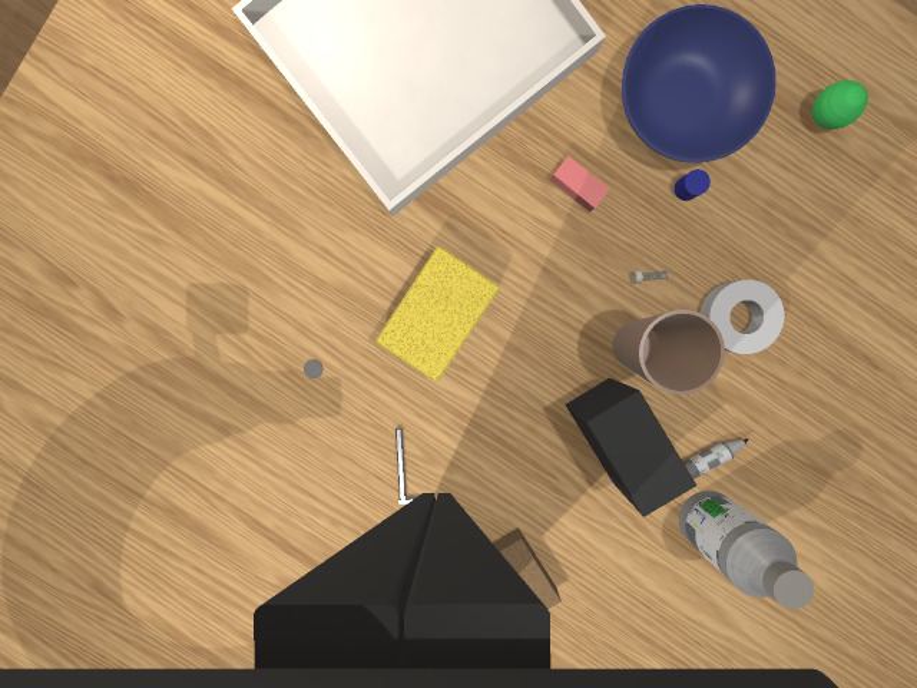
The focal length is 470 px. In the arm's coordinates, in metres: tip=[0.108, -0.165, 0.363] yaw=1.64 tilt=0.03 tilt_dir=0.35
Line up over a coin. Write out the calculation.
Coin: pixel (313, 369)
Where the gripper would land: (453, 381)
Offset right in the picture ≈ -0.138 m
Offset up in the picture ≈ 0.014 m
Picture right, in the arm's axes = (cos(yaw), sin(yaw)) = (cos(1.64), sin(1.64)) = (-0.069, 0.998)
Picture up, in the arm's axes = (-sin(yaw), cos(yaw)) = (-0.998, -0.069)
Move = offset right * picture right + offset up * picture up = -0.138 * (-0.069, 0.998) + 0.014 * (-0.998, -0.069) = (-0.004, -0.139) m
Goal = tip + move = (0.108, -0.165) + (-0.004, -0.139) = (0.104, -0.304) m
Distance to move = sqrt((-0.004)^2 + (-0.139)^2) = 0.139 m
Lined up to begin with (within 0.02 m)? 0.139 >= 0.02, so no
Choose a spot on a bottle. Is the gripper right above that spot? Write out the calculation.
Bottle: pixel (745, 549)
Where the gripper would land: (453, 381)
Offset right in the picture ≈ 0.235 m
Offset up in the picture ≈ -0.128 m
Picture right, in the arm's axes = (cos(yaw), sin(yaw)) = (cos(1.64), sin(1.64)) = (-0.069, 0.998)
Picture up, in the arm's axes = (-sin(yaw), cos(yaw)) = (-0.998, -0.069)
Move = offset right * picture right + offset up * picture up = 0.235 * (-0.069, 0.998) + (-0.128) * (-0.998, -0.069) = (0.112, 0.243) m
Goal = tip + move = (0.108, -0.165) + (0.112, 0.243) = (0.220, 0.078) m
Distance to move = sqrt(0.112^2 + 0.243^2) = 0.268 m
Lined up (within 0.02 m)? 0.268 >= 0.02, so no
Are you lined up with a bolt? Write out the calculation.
Bolt: pixel (648, 275)
Where the gripper would land: (453, 381)
Offset right in the picture ≈ 0.187 m
Offset up in the picture ≈ 0.099 m
Picture right, in the arm's axes = (cos(yaw), sin(yaw)) = (cos(1.64), sin(1.64)) = (-0.069, 0.998)
Picture up, in the arm's axes = (-sin(yaw), cos(yaw)) = (-0.998, -0.069)
Move = offset right * picture right + offset up * picture up = 0.187 * (-0.069, 0.998) + 0.099 * (-0.998, -0.069) = (-0.112, 0.180) m
Goal = tip + move = (0.108, -0.165) + (-0.112, 0.180) = (-0.004, 0.015) m
Distance to move = sqrt((-0.112)^2 + 0.180^2) = 0.212 m
Lined up (within 0.02 m)? 0.212 >= 0.02, so no
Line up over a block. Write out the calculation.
Block: pixel (631, 445)
Where the gripper would land: (453, 381)
Offset right in the picture ≈ 0.146 m
Offset up in the picture ≈ -0.044 m
Picture right, in the arm's axes = (cos(yaw), sin(yaw)) = (cos(1.64), sin(1.64)) = (-0.069, 0.998)
Picture up, in the arm's axes = (-sin(yaw), cos(yaw)) = (-0.998, -0.069)
Move = offset right * picture right + offset up * picture up = 0.146 * (-0.069, 0.998) + (-0.044) * (-0.998, -0.069) = (0.034, 0.149) m
Goal = tip + move = (0.108, -0.165) + (0.034, 0.149) = (0.142, -0.016) m
Distance to move = sqrt(0.034^2 + 0.149^2) = 0.153 m
Lined up to begin with (within 0.02 m)? 0.153 >= 0.02, so no
